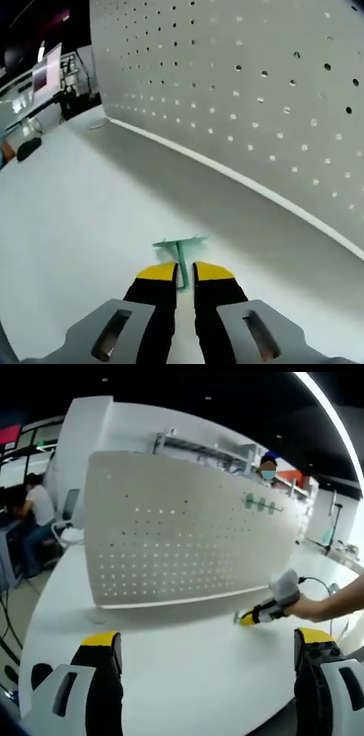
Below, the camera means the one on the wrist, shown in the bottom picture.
Q1. Which is at a greater distance from the camera, point column 302, row 569 or the table near column 188, row 675?
A1. Point column 302, row 569

Q2. In this picture, how far from the camera is point column 116, row 624? Use centimetres. No need to be exact.
A2. About 34 centimetres

Q3. Range to point column 220, row 565? Use centimetres. No need to be exact.
A3. About 45 centimetres

